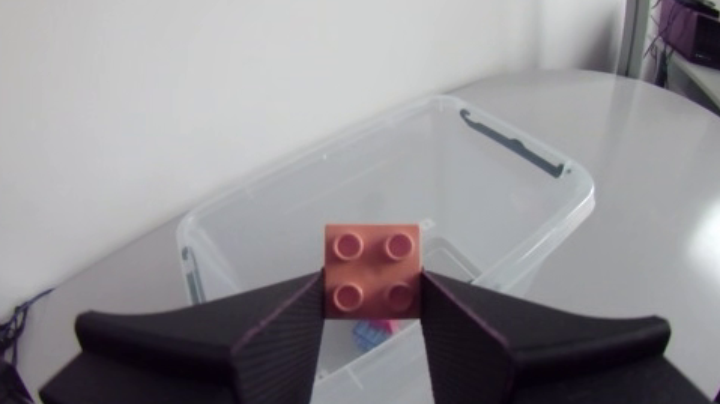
**closer to camera: the spot at pixel (203, 186) or the spot at pixel (567, 259)?**
The spot at pixel (567, 259).

**Tell me the distance between the spot at pixel (430, 292) and the spot at pixel (516, 182).**
0.232 meters.

**Tell me by how much the spot at pixel (102, 295) is farther from the camera than the spot at pixel (430, 292).**
0.348 meters.

**Depth-wise, how much farther is the spot at pixel (650, 186) than the spot at pixel (516, 182)?**
0.110 meters.

